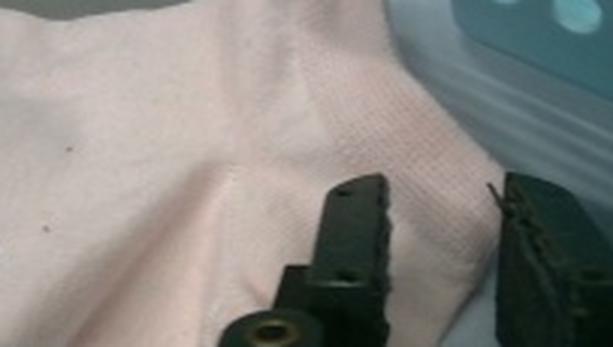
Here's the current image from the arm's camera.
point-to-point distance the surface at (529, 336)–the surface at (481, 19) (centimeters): 7.0
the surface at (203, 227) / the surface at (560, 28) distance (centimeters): 7.0
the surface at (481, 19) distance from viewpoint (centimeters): 12.6
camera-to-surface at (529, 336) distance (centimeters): 7.9
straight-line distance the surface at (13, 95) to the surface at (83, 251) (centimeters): 3.9
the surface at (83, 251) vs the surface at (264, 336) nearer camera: surface at (264, 336)
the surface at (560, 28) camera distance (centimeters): 11.2
